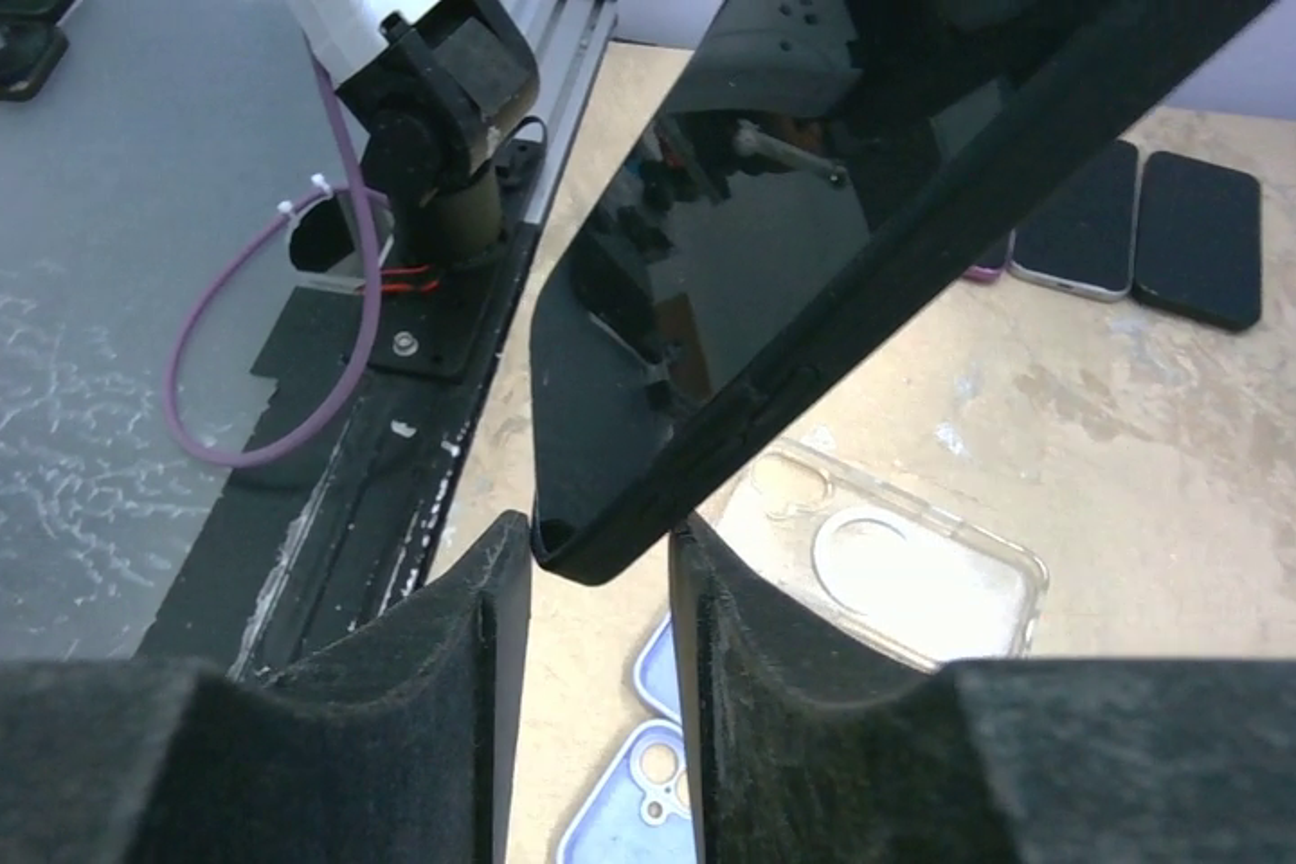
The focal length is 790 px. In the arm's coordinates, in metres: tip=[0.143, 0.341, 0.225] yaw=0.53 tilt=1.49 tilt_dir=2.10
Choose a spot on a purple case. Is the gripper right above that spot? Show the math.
Purple case: at (634, 827)
Going straight down, the gripper lands at: (600, 524)
Gap right in the image ≈ 0.011 m
Gap up in the image ≈ -0.024 m
Image right, in the arm's axes = (cos(yaw), sin(yaw)) = (cos(0.53), sin(0.53)) = (0.863, 0.506)
Image up, in the arm's axes = (-sin(yaw), cos(yaw)) = (-0.506, 0.863)
Move = gap right · image right + gap up · image up = 0.011 · (0.863, 0.506) + (-0.024) · (-0.506, 0.863) = (0.022, -0.015) m
New position = tip + move = (0.143, 0.341) + (0.022, -0.015) = (0.165, 0.326) m
Distance to move = √(0.022² + (-0.015)²) = 0.027 m
Lined up (within 0.02 m)? 0.027 ≥ 0.02, so no
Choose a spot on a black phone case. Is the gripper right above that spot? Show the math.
Black phone case: at (1095, 94)
Going straight down, the gripper lands at: (600, 524)
Gap right in the image ≈ 0.047 m
Gap up in the image ≈ -0.004 m
Image right, in the arm's axes = (cos(yaw), sin(yaw)) = (cos(0.53), sin(0.53)) = (0.863, 0.506)
Image up, in the arm's axes = (-sin(yaw), cos(yaw)) = (-0.506, 0.863)
Move = gap right · image right + gap up · image up = 0.047 · (0.863, 0.506) + (-0.004) · (-0.506, 0.863) = (0.043, 0.020) m
New position = tip + move = (0.143, 0.341) + (0.043, 0.020) = (0.186, 0.361) m
Distance to move = √(0.043² + 0.020²) = 0.047 m
Lined up (within 0.02 m)? 0.047 ≥ 0.02, so no
